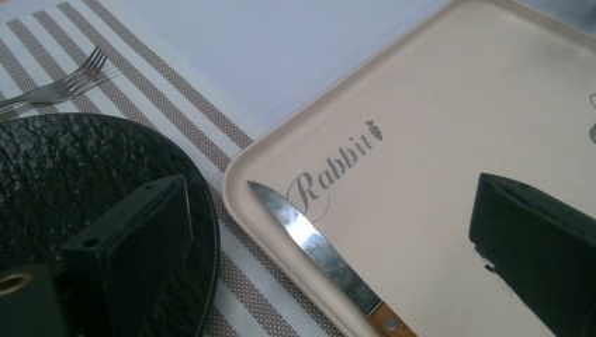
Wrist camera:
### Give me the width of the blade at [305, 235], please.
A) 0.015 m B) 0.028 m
A

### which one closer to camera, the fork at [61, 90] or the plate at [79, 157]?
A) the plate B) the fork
A

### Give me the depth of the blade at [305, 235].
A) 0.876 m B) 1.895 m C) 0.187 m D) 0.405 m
C

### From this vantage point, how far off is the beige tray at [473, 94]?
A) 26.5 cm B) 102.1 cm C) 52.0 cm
A

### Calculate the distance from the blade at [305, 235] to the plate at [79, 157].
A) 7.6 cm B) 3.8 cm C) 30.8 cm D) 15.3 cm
D

